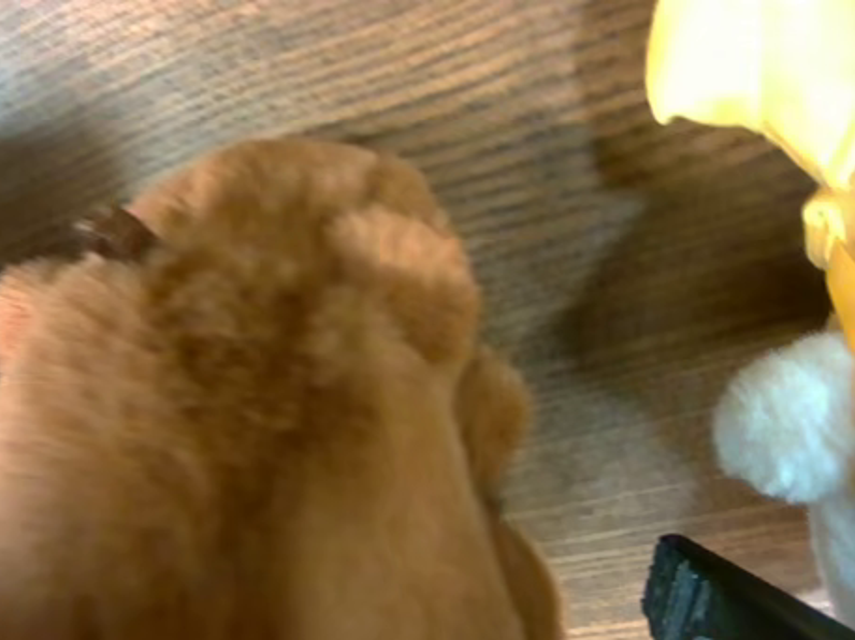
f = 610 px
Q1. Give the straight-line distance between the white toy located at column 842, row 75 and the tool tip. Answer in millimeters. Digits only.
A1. 94

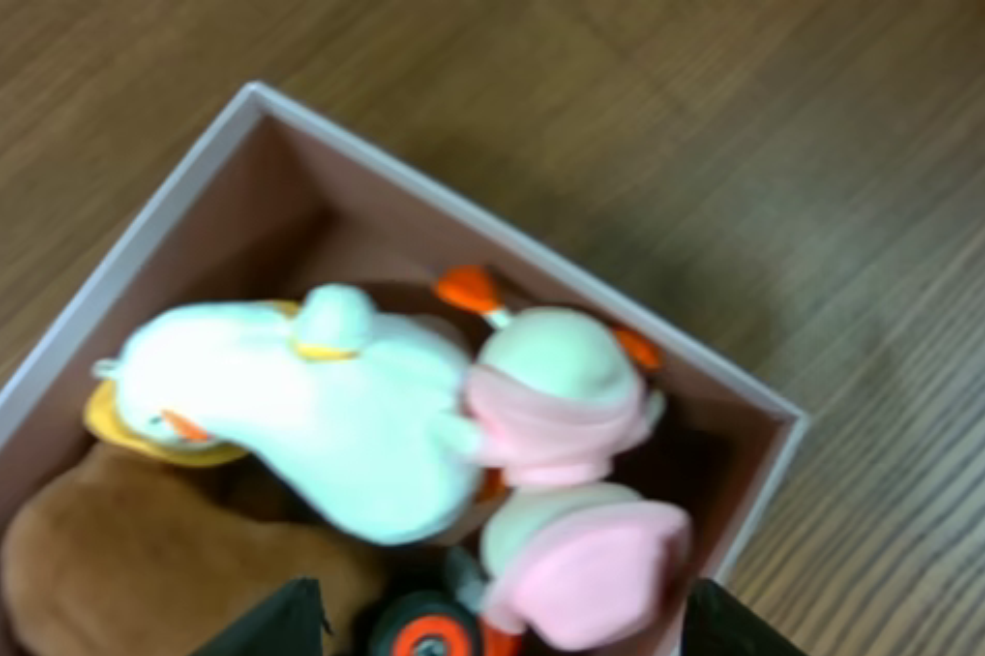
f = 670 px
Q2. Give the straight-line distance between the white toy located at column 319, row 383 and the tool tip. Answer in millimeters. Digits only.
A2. 121

